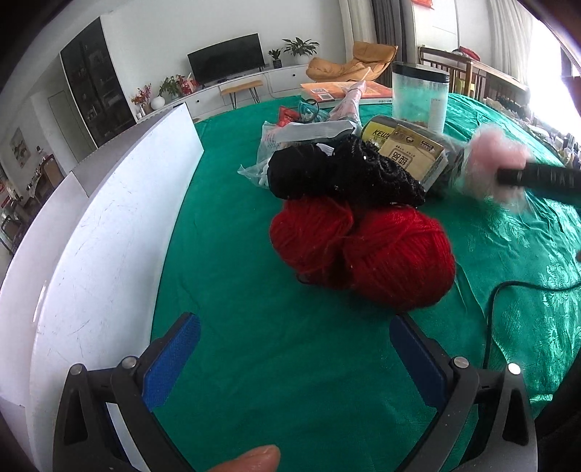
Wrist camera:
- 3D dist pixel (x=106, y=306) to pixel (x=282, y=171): 0.146 m
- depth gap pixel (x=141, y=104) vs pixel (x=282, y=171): 1.792 m
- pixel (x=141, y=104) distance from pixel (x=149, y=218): 3.129 m
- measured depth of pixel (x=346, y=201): 0.121 m
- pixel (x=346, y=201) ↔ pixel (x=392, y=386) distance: 0.112 m
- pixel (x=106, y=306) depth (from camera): 0.106 m
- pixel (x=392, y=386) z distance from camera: 0.105 m
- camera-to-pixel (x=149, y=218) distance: 0.177 m
